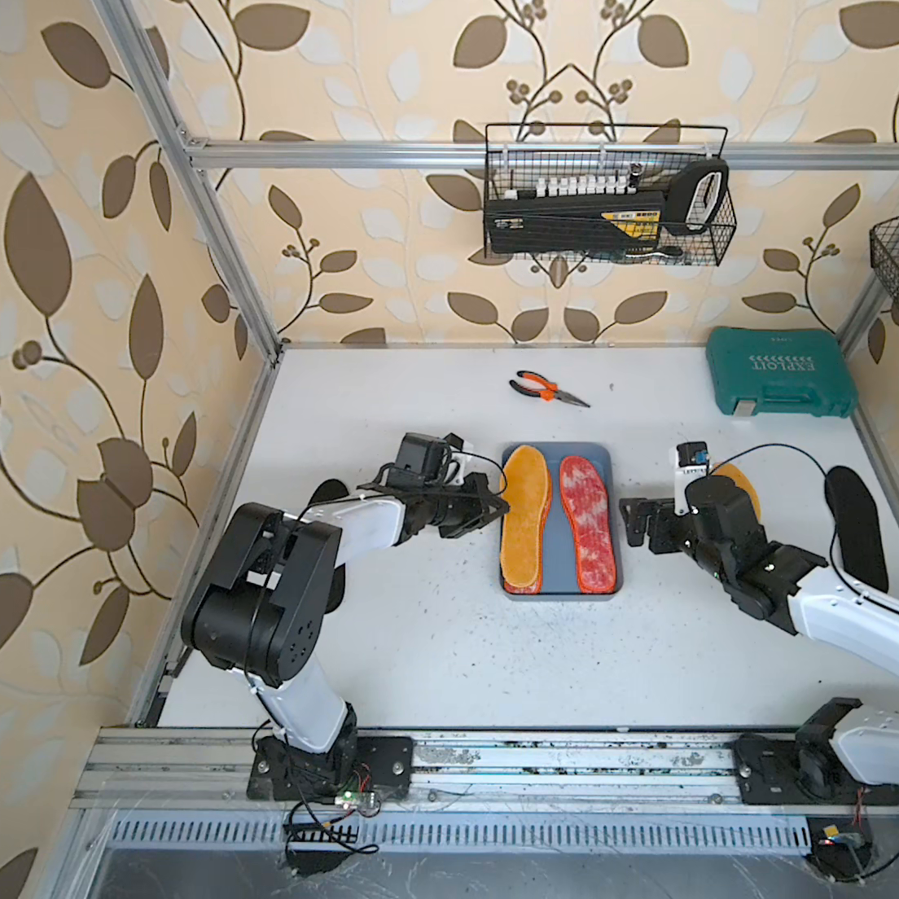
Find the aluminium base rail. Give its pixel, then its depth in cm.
(112, 768), 77.1 cm
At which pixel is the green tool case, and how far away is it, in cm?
(752, 370), 113.4 cm
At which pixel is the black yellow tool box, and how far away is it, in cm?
(518, 221), 84.0 cm
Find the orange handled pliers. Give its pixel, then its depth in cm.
(547, 391), 114.4 cm
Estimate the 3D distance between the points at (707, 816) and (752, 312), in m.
0.863
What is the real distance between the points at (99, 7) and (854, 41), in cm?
100.5
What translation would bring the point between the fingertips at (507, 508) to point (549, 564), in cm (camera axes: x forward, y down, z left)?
1.0, 9.1, -6.5
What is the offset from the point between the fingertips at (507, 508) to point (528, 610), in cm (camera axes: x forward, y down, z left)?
-5.2, 14.2, -3.1
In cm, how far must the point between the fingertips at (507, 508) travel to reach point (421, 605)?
19.3
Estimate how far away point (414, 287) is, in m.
1.149
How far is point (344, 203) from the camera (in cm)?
101.3
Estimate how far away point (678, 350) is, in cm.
123.9
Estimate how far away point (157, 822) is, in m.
0.721
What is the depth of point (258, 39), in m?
0.828
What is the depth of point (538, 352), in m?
1.248
